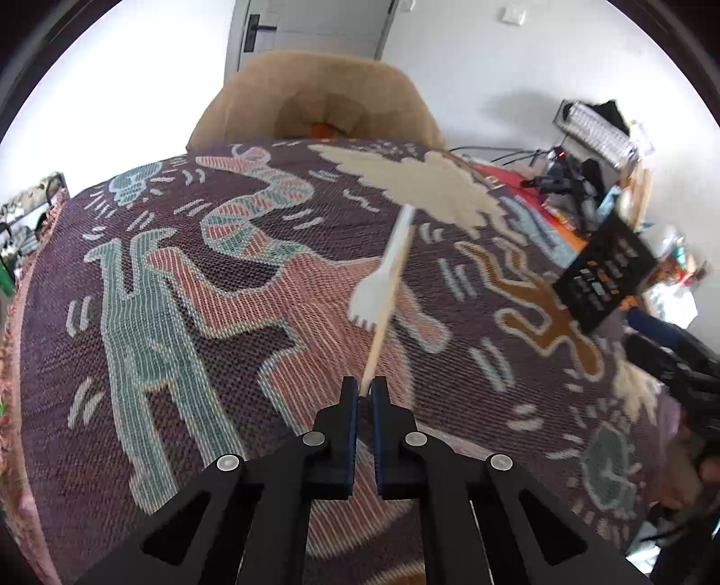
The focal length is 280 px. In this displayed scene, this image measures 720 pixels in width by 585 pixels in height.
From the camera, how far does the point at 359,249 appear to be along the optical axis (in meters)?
0.215

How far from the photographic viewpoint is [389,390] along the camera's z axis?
5.84 inches

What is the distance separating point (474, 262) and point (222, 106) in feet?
1.806

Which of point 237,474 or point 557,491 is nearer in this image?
point 237,474

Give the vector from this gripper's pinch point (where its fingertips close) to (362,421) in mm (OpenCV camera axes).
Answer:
(0, 21, 4)

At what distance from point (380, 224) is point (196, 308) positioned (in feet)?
0.559

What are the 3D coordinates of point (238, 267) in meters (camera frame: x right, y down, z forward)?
(-0.086, -0.032, 0.177)

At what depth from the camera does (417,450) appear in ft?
0.241

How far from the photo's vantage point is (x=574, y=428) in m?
0.154

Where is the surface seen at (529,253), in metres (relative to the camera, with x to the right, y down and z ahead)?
(0.205, -0.073, 0.291)

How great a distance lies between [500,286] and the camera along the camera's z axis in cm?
23.2

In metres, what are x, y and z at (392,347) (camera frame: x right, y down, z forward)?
(0.018, 0.021, 0.166)

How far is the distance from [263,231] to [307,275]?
2.35 inches

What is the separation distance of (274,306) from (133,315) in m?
0.098

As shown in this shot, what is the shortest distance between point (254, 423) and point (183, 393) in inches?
1.66

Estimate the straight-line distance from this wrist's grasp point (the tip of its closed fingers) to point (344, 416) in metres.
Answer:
0.037

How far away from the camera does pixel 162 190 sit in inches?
8.55

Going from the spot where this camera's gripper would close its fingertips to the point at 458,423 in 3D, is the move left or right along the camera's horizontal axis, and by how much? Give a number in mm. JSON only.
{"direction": "right", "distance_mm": 56}

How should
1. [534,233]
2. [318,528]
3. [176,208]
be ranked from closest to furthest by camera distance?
1. [318,528]
2. [176,208]
3. [534,233]

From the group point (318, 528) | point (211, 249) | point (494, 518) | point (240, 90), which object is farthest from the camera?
point (240, 90)

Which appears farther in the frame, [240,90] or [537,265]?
[240,90]

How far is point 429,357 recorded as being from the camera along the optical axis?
6.62 inches

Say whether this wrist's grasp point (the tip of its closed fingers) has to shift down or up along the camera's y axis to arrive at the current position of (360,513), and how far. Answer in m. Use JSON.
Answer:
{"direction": "down", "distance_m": 0.059}

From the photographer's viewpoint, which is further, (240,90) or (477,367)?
(240,90)

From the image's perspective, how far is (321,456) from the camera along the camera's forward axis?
0.244 ft

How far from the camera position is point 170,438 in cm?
10.2

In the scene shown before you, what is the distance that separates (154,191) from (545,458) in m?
0.419
